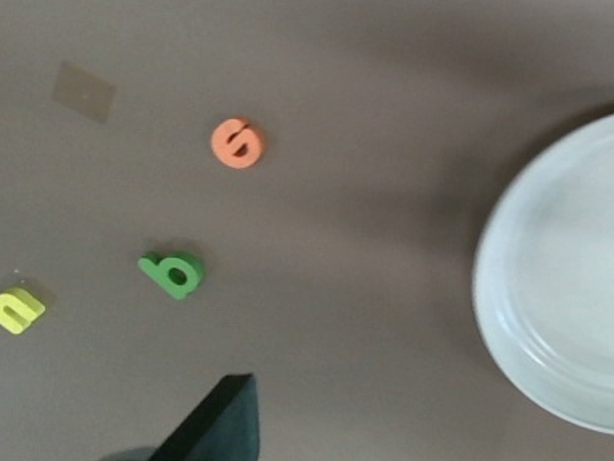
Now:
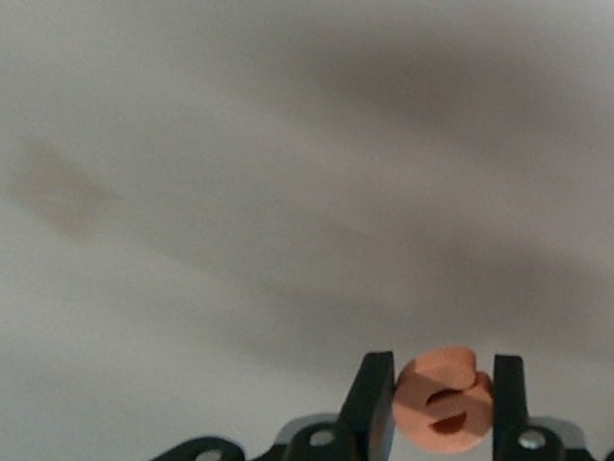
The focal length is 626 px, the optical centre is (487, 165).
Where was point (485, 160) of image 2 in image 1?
[311, 16]
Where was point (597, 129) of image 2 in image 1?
out of view
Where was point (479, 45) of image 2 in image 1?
out of view
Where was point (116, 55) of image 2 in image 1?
[92, 1]
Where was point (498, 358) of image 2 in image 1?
on the gripper
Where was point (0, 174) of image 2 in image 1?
[45, 88]
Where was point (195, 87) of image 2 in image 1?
[139, 10]
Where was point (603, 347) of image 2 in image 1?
[414, 119]
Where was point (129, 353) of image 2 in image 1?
[143, 186]
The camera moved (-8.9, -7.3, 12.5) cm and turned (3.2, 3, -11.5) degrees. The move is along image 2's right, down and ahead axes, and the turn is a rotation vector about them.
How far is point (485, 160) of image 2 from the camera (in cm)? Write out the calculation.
Match in image 1: (311, 16)
Lens distortion: small
With the camera's turn undone = (311, 16) rotated by (-3.2, -3, 11.5) degrees = (308, 15)
Shift in x = 308 − 485 = -177 px
Pixels from centre = 308 − 487 = -179 px
Depth = (focal length × move right − pixels from centre × move ahead) / shift = (626 × (-8.9) − (-179) × 12.5) / (-177) = (-5571.4 − (-2237.5)) / (-177) = -3333.9 / (-177) = 18.8 cm
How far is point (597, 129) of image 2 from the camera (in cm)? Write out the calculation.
Match in image 1: out of view, so can't triangulate
Depth by eye ≈ 18.0 cm
